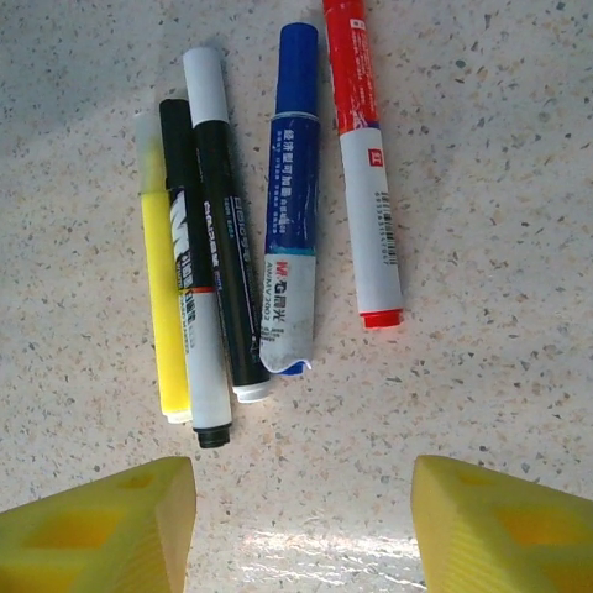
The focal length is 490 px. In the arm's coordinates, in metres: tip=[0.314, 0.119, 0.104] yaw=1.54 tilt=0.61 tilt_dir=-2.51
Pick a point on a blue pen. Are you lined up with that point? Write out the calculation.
Blue pen: at (294, 185)
Spot straight below the gripper: (402, 397)
Gap right in the image ≈ -0.033 m
Gap up in the image ≈ 0.077 m
Image right, in the arm's axes = (cos(yaw), sin(yaw)) = (cos(1.54), sin(1.54)) = (0.031, 1.000)
Image up, in the arm's axes = (-sin(yaw), cos(yaw)) = (-1.000, 0.031)
Move = gap right × image right + gap up × image up = -0.033 × (0.031, 1.000) + 0.077 × (-1.000, 0.031) = (-0.078, -0.031) m
New position = tip + move = (0.314, 0.119) + (-0.078, -0.031) = (0.236, 0.088) m
Distance to move = √((-0.078)² + (-0.031)²) = 0.084 m
Lined up (within 0.02 m)? 0.084 ≥ 0.02, so no
